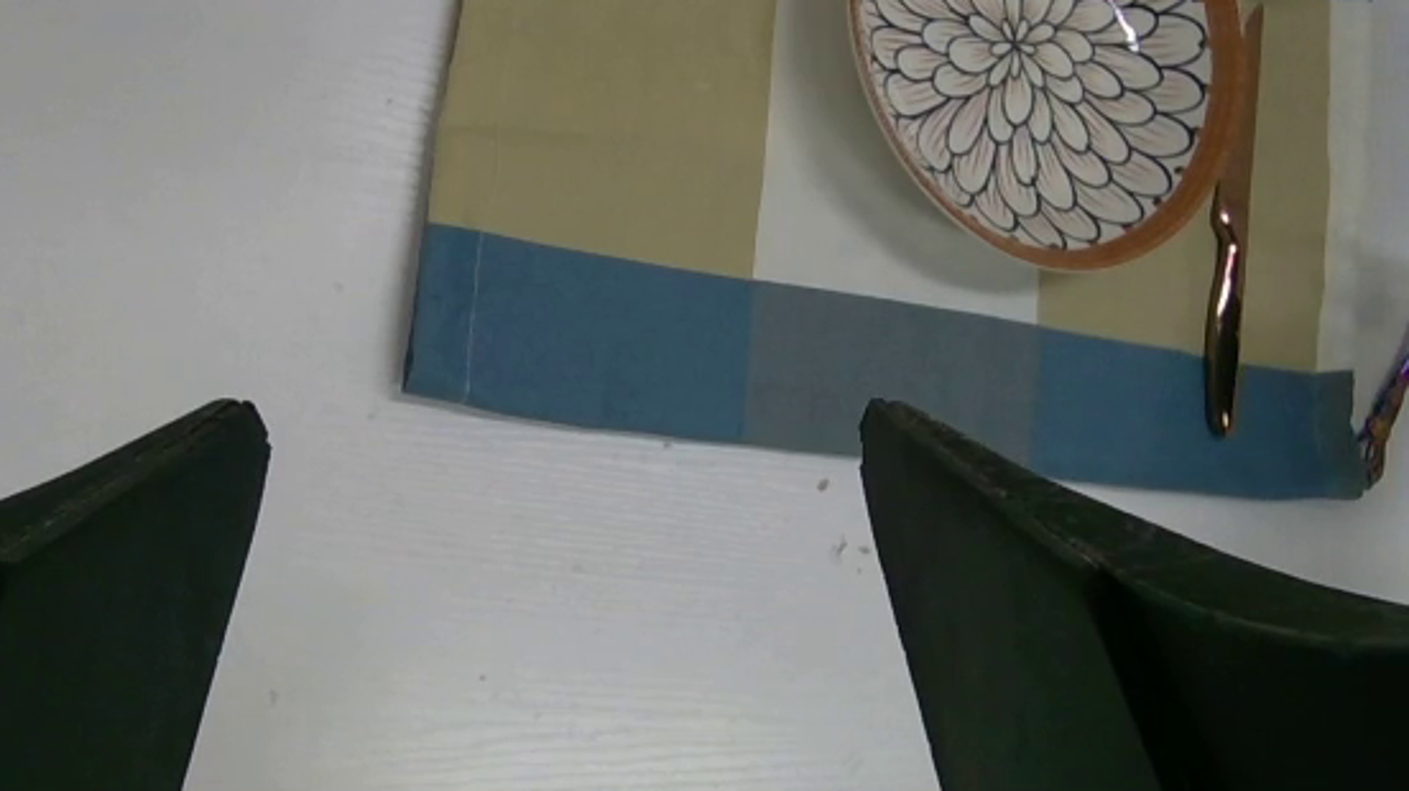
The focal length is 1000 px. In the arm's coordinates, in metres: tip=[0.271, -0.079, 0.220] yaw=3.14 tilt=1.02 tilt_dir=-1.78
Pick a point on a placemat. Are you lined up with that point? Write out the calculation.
Placemat: at (680, 241)
Going straight down, the gripper lands at: (392, 416)
Gap right in the image ≈ 0.108 m
Gap up in the image ≈ 0.066 m
Image right, in the arm's axes = (cos(yaw), sin(yaw)) = (cos(3.14), sin(3.14)) = (-1.000, 0.002)
Image up, in the arm's axes = (-sin(yaw), cos(yaw)) = (-0.002, -1.000)
Move = gap right × image right + gap up × image up = 0.108 × (-1.000, 0.002) + 0.066 × (-0.002, -1.000) = (-0.108, -0.066) m
Target = tip + move = (0.271, -0.079) + (-0.108, -0.066) = (0.163, -0.145) m
Length of the move = √((-0.108)² + (-0.066)²) = 0.127 m
Lined up (within 0.02 m)? 0.127 ≥ 0.02, so no
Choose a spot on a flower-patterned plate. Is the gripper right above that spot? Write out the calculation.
Flower-patterned plate: at (1047, 42)
Going straight down, the gripper lands at: (392, 416)
Gap right in the image ≈ 0.282 m
Gap up in the image ≈ 0.161 m
Image right, in the arm's axes = (cos(yaw), sin(yaw)) = (cos(3.14), sin(3.14)) = (-1.000, 0.002)
Image up, in the arm's axes = (-sin(yaw), cos(yaw)) = (-0.002, -1.000)
Move = gap right × image right + gap up × image up = 0.282 × (-1.000, 0.002) + 0.161 × (-0.002, -1.000) = (-0.282, -0.160) m
Target = tip + move = (0.271, -0.079) + (-0.282, -0.160) = (-0.011, -0.239) m
Length of the move = √((-0.282)² + (-0.160)²) = 0.324 m
Lined up (within 0.02 m)? 0.324 ≥ 0.02, so no
